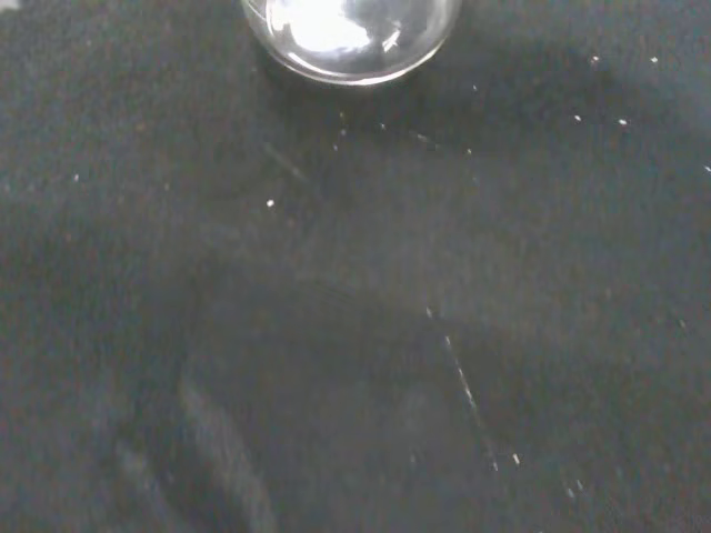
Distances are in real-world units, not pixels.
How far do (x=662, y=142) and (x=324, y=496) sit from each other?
4.99 inches

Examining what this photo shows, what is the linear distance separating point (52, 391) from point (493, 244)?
11.3 centimetres

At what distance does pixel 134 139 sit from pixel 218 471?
95 mm

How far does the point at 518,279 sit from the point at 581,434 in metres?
0.040

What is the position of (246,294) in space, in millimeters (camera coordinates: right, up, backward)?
(-28, -7, -171)

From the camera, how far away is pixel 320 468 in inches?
6.04

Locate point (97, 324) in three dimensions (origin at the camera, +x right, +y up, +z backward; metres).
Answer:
(-0.065, -0.014, -0.169)

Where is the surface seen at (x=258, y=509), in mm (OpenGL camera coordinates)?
(-22, -53, -150)

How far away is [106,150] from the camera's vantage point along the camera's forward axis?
0.622ft

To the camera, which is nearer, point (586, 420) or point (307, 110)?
point (586, 420)

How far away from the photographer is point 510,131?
18.7cm

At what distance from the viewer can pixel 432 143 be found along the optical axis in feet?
0.612

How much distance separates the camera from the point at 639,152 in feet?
0.599

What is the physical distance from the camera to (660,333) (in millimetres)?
163

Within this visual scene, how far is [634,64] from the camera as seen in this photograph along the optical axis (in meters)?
0.194

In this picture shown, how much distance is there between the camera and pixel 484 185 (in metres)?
0.181

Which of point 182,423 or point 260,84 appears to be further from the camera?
point 260,84

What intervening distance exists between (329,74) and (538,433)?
0.357ft

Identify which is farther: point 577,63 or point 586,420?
point 577,63

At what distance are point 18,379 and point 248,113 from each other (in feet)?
0.299

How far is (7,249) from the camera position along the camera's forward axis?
178 mm
